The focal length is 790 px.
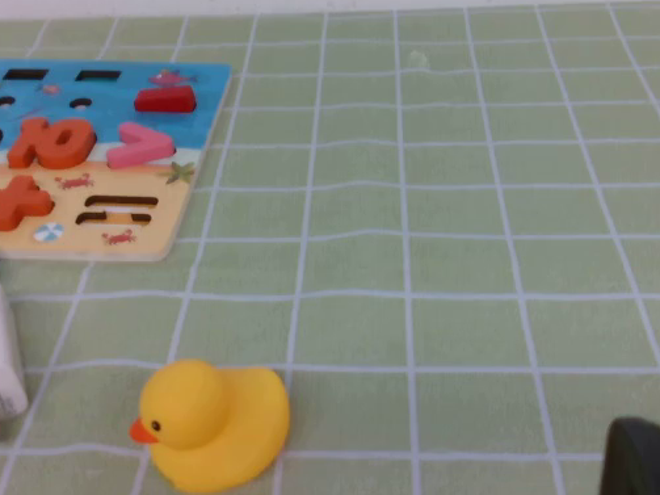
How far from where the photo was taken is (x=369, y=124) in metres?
0.45

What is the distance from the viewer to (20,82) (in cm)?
48.0

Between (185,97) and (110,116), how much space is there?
4.3 cm

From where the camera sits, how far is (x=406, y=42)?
0.52 m

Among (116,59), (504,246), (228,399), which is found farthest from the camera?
(116,59)

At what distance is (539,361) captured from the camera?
0.32 m

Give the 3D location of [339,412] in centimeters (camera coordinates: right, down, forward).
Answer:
(0.4, 6.4, 30.8)

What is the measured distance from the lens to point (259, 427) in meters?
0.28

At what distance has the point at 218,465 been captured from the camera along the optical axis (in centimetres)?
27.5

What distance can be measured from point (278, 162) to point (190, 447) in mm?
191

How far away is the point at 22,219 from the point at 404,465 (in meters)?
0.23

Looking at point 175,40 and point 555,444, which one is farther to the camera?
point 175,40

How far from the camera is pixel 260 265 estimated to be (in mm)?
368

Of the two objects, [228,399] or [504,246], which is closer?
[228,399]

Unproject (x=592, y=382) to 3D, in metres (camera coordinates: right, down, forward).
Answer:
(0.104, 0.054, 0.316)

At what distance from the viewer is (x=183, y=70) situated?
48.9cm

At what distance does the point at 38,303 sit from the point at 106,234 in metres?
0.05

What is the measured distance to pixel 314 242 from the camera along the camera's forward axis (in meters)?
0.38

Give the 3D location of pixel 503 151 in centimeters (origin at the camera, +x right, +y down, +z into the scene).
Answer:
(9.3, -5.2, 42.7)

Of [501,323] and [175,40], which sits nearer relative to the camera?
[501,323]

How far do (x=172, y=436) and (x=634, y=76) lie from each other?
357 millimetres

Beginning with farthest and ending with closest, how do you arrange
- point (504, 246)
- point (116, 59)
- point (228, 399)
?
1. point (116, 59)
2. point (504, 246)
3. point (228, 399)

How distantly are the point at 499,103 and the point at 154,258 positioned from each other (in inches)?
8.66
